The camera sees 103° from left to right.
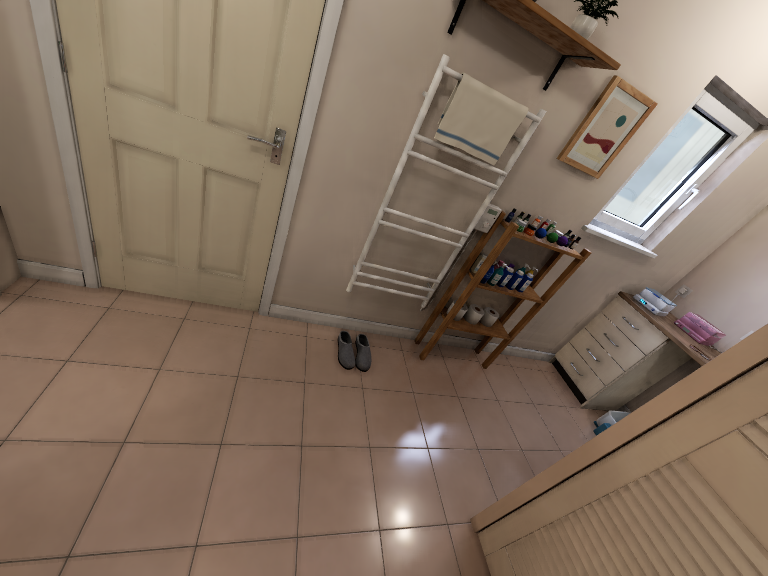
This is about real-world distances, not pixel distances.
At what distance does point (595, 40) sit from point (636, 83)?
0.32 m

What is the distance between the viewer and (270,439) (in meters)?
1.36

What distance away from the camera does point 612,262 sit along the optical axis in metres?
2.11

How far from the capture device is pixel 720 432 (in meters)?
0.75

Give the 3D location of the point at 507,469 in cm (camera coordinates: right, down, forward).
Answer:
(69.3, 101.9, 171.3)

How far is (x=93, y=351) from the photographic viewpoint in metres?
1.36

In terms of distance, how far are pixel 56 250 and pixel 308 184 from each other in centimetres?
124.5

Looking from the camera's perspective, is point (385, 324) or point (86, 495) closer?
point (86, 495)

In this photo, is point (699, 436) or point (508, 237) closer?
point (699, 436)

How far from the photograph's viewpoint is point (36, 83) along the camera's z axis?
1081mm

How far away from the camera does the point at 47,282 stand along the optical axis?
152.4 cm

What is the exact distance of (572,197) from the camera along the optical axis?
1729 mm

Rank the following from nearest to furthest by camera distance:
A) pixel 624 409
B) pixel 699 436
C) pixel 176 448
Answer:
pixel 699 436
pixel 176 448
pixel 624 409

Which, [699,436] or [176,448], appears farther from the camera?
[176,448]

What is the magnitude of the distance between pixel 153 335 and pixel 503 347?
83.65 inches

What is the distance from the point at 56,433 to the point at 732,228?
12.508 feet

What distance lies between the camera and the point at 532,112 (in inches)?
55.41

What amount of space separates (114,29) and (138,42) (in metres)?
0.07

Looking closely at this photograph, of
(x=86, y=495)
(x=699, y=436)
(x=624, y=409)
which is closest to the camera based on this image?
(x=699, y=436)

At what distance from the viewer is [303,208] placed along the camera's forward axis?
59.86 inches

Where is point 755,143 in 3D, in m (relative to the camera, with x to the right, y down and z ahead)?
(2.104, -0.818, 1.728)

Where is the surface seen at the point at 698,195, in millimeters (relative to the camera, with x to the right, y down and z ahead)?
(1978, -582, 1919)

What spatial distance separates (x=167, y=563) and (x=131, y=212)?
138.4 cm
